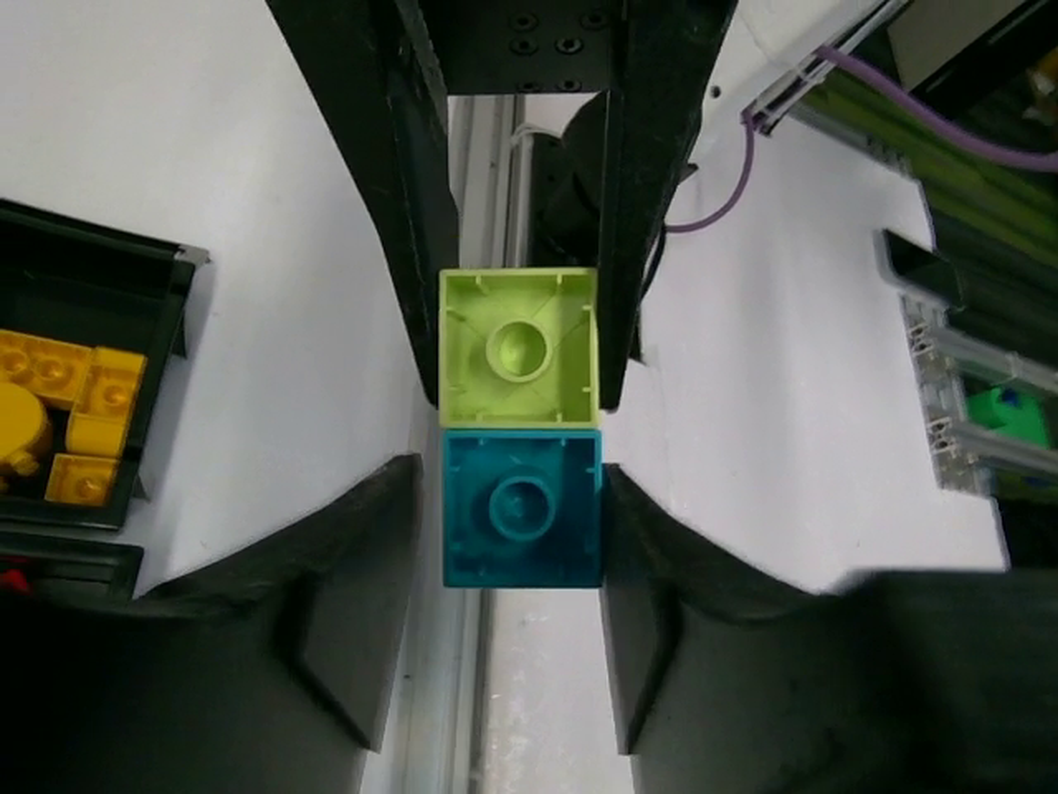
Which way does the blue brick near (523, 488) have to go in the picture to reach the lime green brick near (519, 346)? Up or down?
up
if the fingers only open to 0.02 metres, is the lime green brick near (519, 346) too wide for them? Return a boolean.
true
